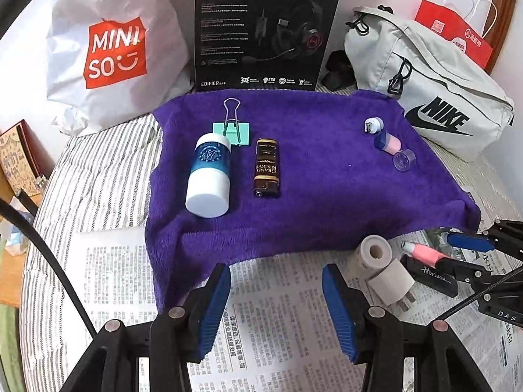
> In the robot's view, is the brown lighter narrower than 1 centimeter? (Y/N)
N
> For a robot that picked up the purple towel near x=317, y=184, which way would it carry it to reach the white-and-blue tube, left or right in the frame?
Left
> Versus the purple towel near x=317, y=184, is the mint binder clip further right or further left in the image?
Left
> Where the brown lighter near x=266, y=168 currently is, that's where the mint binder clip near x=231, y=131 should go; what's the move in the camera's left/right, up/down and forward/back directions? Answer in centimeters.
4.0 centimeters to the right, 4.7 centimeters down and 2.1 centimeters back
